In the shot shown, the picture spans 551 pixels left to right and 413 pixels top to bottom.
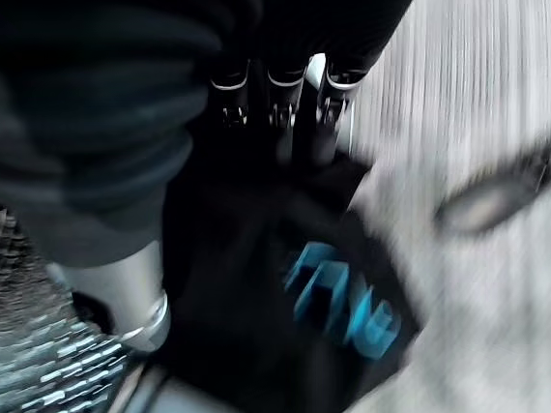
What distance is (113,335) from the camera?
0.229 ft

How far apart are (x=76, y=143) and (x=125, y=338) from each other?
51 mm

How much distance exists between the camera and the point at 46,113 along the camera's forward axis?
0.039 m

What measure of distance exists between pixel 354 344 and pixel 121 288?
0.077 m

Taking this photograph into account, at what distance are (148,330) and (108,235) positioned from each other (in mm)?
31

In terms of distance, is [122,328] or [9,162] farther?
[122,328]

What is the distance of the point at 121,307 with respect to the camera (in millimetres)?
65

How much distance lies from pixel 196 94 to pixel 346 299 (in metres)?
0.083

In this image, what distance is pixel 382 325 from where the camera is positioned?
10.6 centimetres

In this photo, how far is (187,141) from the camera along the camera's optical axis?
0.060 meters

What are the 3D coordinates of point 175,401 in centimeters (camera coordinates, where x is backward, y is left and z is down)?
(-8.8, 3.0, 5.9)

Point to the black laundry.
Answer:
[336, 302]

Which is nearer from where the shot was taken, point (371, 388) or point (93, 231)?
point (93, 231)

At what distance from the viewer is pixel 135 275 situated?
0.207ft

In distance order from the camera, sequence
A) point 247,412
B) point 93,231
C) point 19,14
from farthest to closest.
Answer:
point 247,412
point 93,231
point 19,14

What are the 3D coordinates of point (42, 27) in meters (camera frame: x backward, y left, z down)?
(-0.033, 0.026, -0.020)

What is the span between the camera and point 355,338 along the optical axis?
0.103 m

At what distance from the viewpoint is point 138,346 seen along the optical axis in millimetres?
74
